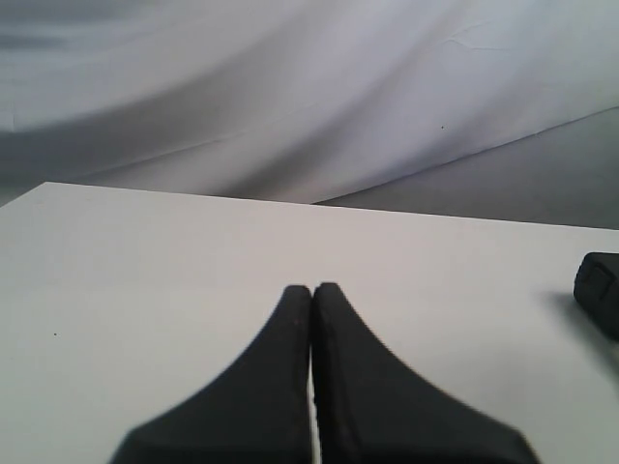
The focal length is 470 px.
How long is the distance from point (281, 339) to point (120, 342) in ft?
1.243

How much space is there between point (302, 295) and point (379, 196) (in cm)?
89.6

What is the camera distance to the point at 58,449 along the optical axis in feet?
1.049

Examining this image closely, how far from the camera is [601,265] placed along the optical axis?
0.475m

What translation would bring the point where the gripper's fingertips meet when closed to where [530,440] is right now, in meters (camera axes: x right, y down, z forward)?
(0.158, 0.133, 0.225)

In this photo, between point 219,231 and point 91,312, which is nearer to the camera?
point 91,312

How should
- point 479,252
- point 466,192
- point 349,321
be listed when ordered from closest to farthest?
point 349,321 → point 479,252 → point 466,192

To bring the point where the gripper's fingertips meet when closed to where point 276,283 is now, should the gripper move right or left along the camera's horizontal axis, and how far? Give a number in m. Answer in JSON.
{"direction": "left", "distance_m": 0.036}

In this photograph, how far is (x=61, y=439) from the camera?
1.074 feet

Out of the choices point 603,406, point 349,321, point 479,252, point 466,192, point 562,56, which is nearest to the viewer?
point 349,321

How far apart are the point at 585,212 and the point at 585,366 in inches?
26.01

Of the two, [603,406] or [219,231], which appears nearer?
[603,406]

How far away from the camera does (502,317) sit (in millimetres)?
480

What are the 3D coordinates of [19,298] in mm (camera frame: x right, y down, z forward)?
(-282, 86, 472)

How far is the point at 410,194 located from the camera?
0.983 metres

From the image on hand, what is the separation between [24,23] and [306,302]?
1.057m

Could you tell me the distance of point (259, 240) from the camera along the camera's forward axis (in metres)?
0.606

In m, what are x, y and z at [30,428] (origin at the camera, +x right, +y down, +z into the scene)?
(-0.193, 0.152, 0.334)

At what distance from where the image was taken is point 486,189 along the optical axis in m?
0.969

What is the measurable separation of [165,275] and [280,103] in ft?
1.582

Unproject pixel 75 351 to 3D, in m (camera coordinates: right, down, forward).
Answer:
(-0.196, 0.119, 0.407)

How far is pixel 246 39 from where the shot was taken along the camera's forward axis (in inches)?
33.93

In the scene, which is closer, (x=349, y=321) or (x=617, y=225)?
(x=349, y=321)

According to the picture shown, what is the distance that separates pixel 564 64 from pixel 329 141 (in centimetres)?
43.8

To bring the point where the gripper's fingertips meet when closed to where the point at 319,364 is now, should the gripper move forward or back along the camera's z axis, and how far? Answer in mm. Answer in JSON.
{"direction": "back", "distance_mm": 21}

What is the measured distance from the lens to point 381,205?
1.000 metres

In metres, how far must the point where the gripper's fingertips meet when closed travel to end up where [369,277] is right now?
0.424
